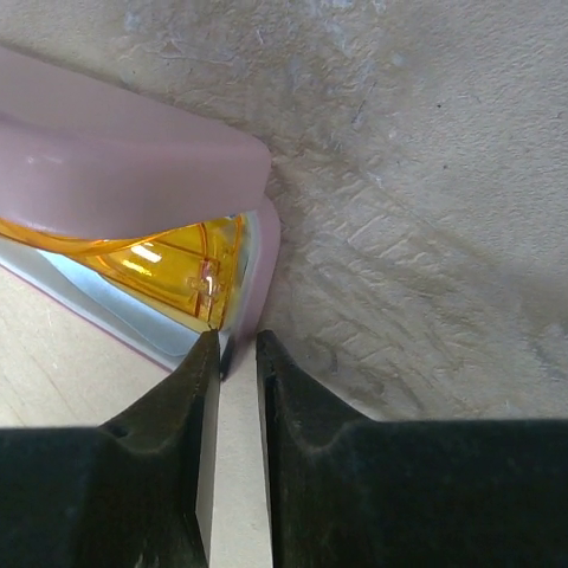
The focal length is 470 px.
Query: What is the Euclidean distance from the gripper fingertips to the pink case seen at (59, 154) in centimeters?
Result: 9.2 cm
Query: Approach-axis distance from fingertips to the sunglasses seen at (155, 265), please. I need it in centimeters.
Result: 2.4 cm
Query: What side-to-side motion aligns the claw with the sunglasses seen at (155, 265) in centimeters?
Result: 2.9 cm to the left
